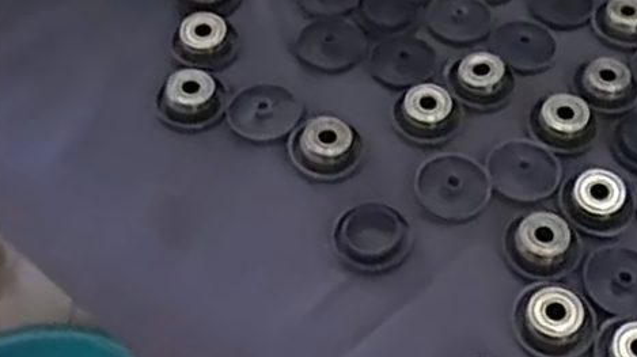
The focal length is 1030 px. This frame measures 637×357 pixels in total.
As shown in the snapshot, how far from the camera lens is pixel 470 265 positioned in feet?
1.430

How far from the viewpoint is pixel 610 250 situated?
0.433 m

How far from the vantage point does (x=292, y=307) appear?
429 mm

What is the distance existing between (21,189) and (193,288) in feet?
0.306

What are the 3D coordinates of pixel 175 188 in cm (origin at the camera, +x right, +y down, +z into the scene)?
(-6.2, 0.4, 46.5)

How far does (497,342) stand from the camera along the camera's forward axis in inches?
16.41

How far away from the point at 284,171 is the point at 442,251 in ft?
0.265

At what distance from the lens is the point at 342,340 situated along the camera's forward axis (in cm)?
42.0

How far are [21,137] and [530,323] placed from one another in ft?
0.795

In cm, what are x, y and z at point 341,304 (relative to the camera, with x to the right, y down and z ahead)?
(1.0, 5.1, 42.7)

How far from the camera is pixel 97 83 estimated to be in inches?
19.73

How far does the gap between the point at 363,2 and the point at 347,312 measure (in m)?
0.177

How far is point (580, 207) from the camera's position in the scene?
0.446 meters

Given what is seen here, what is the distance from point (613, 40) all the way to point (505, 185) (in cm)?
11.2

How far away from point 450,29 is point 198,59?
0.127 meters

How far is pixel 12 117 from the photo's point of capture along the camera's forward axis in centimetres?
48.9

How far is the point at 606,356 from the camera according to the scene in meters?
0.410

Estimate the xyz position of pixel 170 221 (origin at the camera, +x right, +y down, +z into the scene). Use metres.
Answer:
(-0.063, 0.018, 0.455)
